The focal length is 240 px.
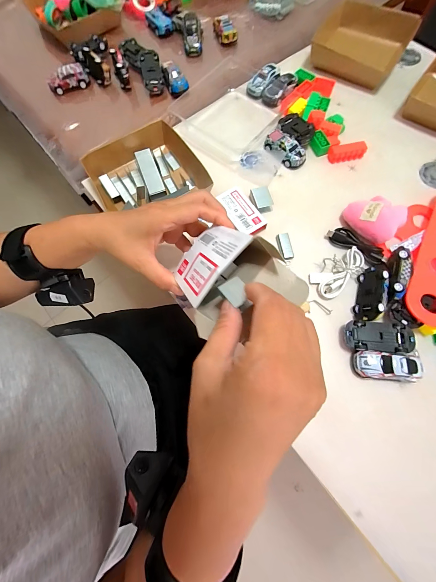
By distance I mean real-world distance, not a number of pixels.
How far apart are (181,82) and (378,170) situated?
1.058 ft

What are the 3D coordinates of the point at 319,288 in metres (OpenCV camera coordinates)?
(0.120, -0.003, 0.290)

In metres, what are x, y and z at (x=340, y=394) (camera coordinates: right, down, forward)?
(0.128, 0.108, 0.254)

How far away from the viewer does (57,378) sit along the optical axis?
0.235 meters

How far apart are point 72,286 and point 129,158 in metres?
0.205

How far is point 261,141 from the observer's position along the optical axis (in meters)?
0.366

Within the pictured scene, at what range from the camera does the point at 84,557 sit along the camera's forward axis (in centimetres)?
17.4

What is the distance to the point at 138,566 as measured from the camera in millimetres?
212

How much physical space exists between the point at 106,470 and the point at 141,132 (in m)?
0.406

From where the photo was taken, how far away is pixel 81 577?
6.71 inches

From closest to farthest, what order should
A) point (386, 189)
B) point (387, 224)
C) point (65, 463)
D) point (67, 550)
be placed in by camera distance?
point (67, 550) < point (65, 463) < point (387, 224) < point (386, 189)

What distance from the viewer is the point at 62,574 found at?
159 mm

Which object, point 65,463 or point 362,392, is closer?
point 65,463

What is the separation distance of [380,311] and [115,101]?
0.533 metres

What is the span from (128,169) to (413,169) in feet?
1.328

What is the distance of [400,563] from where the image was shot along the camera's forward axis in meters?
0.216

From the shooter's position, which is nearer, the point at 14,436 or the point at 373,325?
the point at 14,436

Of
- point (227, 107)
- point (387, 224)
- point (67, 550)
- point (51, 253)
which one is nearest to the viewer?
point (67, 550)

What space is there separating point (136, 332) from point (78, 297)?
171 mm

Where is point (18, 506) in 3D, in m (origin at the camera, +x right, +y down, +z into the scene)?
(-0.133, 0.143, 0.162)

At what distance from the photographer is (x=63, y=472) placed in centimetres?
19.0

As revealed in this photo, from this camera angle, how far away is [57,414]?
21.7 centimetres

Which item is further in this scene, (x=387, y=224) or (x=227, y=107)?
(x=227, y=107)
